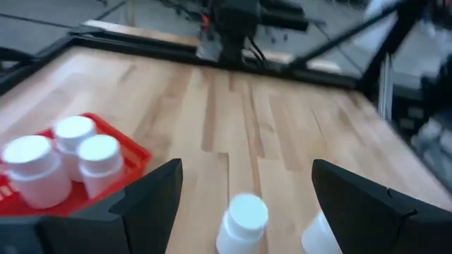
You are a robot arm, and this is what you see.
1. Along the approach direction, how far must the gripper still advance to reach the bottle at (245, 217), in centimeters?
approximately 6.3 centimeters
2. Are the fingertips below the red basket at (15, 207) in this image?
no
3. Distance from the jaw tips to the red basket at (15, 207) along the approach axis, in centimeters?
approximately 9.4 centimeters
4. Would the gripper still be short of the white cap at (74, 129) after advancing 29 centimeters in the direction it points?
no
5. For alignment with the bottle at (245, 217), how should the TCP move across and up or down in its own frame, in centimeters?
right: 0.5 centimeters; down: 8.4 centimeters
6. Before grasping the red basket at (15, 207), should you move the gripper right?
no
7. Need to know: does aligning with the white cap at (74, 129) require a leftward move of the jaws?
yes
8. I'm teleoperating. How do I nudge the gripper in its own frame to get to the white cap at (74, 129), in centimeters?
left: 16.7 centimeters; down: 2.4 centimeters; forward: 12.1 centimeters
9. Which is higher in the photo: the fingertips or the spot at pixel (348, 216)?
the fingertips
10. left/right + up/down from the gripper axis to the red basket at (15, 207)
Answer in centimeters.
left: 22.9 centimeters; down: 10.0 centimeters
